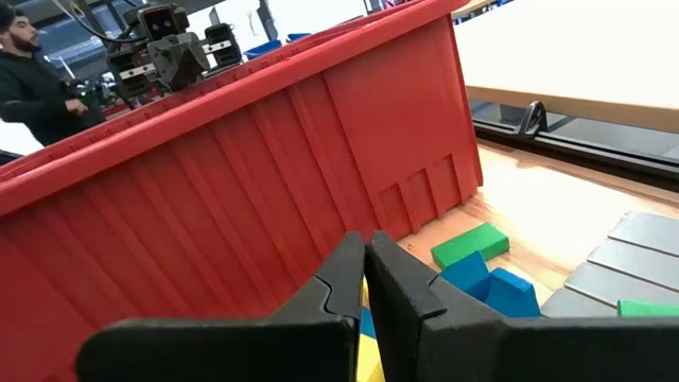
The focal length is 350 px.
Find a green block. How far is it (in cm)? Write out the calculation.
Location: (484, 239)
Endpoints: (437, 265), (502, 233)
Size in the image = sqrt((502 - 437)^2 + (265 - 233)^2) = 72 px
Physical size ≈ 6.3 cm
Distance = focal length * physical size / size in the image = 350 * 6.3 / 72 = 30.6 cm
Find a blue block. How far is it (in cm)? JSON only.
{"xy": [512, 300], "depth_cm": 23.5}
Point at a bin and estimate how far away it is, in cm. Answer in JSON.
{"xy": [177, 213], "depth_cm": 24.3}
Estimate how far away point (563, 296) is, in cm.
24.4
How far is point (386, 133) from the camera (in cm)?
30.1
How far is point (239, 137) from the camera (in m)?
0.245
